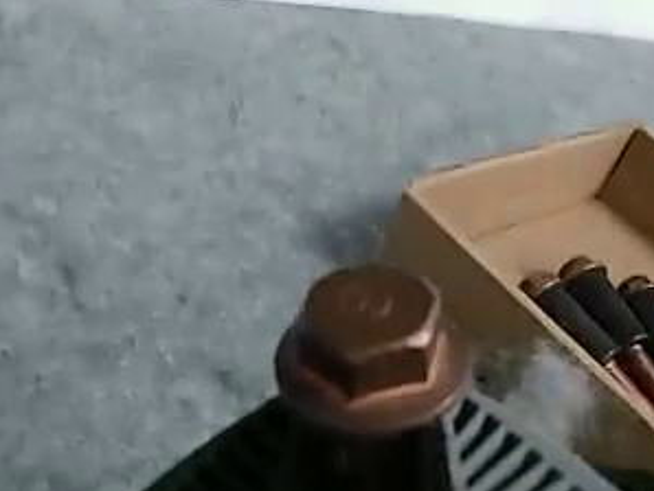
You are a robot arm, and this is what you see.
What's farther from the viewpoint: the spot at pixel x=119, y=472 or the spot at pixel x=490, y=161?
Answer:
spot at pixel x=490, y=161
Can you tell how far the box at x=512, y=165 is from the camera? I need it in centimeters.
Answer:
38.5
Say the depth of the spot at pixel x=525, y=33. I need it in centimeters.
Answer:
55.6
